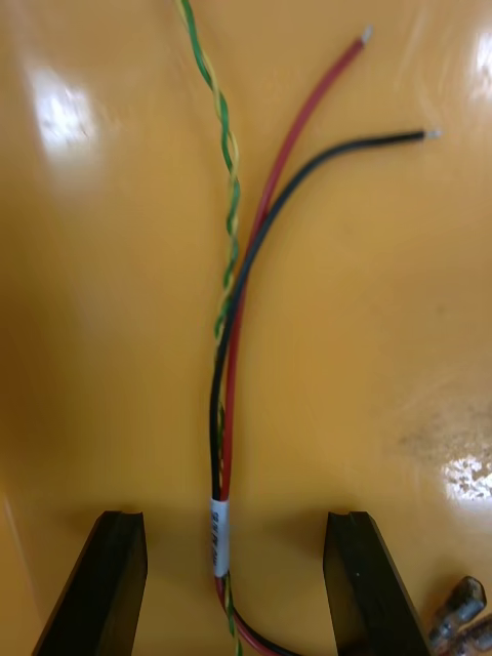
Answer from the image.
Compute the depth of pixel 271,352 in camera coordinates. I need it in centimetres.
Roughly 9.0 centimetres from the viewpoint.

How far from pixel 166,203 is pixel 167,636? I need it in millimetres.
The distance is about 119 millimetres.

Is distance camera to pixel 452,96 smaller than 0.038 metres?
No.

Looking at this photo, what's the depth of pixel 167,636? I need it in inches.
Depth: 4.5 inches.

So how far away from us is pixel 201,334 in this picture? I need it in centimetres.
Depth: 9.0 centimetres.

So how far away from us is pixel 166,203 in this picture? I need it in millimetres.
Roughly 82 millimetres.

